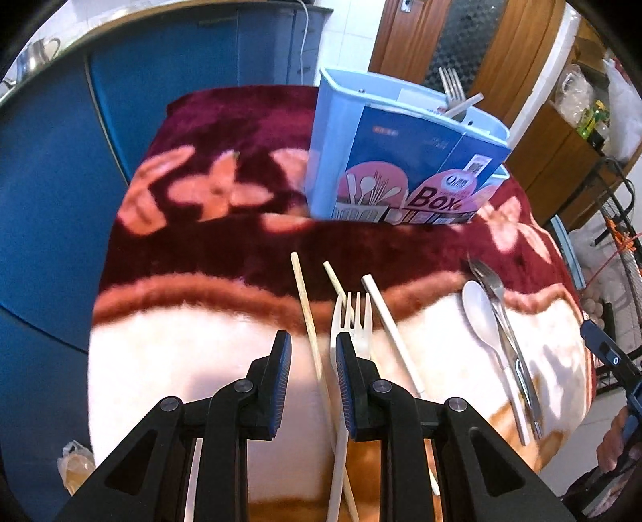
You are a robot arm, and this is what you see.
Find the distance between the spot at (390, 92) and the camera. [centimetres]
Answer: 15.2 centimetres
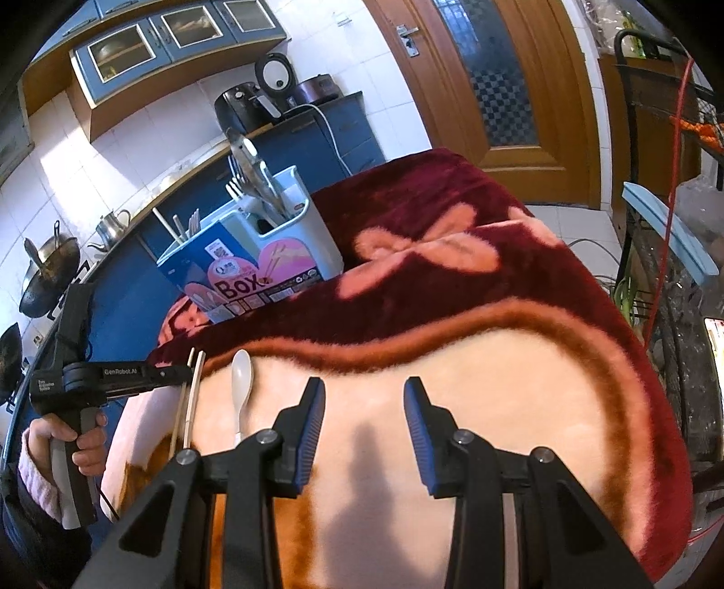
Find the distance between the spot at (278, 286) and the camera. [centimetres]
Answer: 27.4 centimetres
